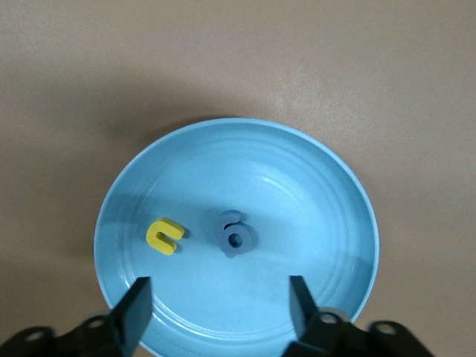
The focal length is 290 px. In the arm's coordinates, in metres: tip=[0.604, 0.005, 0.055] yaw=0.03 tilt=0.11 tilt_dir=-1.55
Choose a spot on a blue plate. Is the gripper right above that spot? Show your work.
Blue plate: pixel (308, 217)
Spot straight below the gripper: (224, 245)
Offset right in the image ≈ 0.063 m
Offset up in the image ≈ 0.019 m
Image right, in the arm's axes = (cos(yaw), sin(yaw)) = (cos(0.03), sin(0.03)) = (1.000, 0.030)
Image up, in the arm's axes = (-sin(yaw), cos(yaw)) = (-0.030, 1.000)
Move = offset right × image right + offset up × image up = 0.063 × (1.000, 0.030) + 0.019 × (-0.030, 1.000) = (0.062, 0.021) m
Goal = tip + move = (0.604, 0.005) + (0.062, 0.021) = (0.666, 0.026) m
Length of the move = √(0.062² + 0.021²) = 0.065 m
Lined up (within 0.02 m)? 0.065 ≥ 0.02, so no
